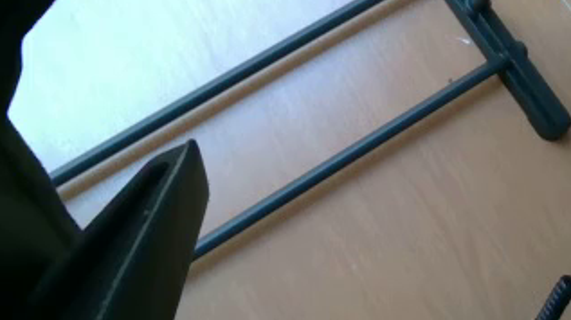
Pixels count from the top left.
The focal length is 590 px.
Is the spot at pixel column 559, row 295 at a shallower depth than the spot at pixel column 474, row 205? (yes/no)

yes

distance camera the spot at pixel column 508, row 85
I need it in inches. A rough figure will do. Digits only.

29

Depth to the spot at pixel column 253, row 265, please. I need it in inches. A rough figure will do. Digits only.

28

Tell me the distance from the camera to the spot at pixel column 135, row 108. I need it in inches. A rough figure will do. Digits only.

30

